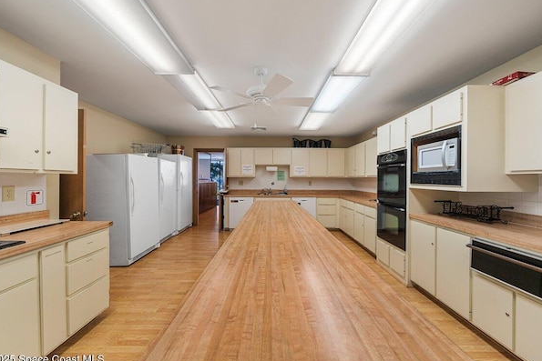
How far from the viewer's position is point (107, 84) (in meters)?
3.09

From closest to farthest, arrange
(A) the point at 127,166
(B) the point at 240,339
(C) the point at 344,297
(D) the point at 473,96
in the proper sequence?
(B) the point at 240,339 < (C) the point at 344,297 < (D) the point at 473,96 < (A) the point at 127,166

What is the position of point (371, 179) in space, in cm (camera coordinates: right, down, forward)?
(239, -2, 550)

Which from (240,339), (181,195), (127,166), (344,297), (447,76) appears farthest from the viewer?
(181,195)

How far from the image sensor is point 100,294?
7.33ft

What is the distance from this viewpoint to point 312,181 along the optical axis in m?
6.73

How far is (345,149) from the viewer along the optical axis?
6.26 meters

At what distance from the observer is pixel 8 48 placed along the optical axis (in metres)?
2.05

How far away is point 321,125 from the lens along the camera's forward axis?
16.6 feet

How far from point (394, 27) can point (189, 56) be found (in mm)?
1881

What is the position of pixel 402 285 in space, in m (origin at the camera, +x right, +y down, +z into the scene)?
(1.72, 1.39, 3.01)

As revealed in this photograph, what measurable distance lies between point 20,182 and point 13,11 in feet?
4.59

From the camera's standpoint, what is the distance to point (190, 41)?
2.13 metres

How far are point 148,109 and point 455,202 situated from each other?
497 cm

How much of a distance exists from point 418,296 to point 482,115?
2.08m

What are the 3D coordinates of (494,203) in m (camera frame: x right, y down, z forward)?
(2.46, 0.25, 2.53)

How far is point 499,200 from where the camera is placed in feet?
8.10

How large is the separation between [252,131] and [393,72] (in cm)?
383

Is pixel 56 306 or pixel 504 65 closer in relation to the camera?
pixel 56 306

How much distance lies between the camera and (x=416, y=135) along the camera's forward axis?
285cm

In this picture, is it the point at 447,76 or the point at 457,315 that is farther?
the point at 447,76

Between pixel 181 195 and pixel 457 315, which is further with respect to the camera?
pixel 181 195

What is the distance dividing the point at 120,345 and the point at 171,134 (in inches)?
217
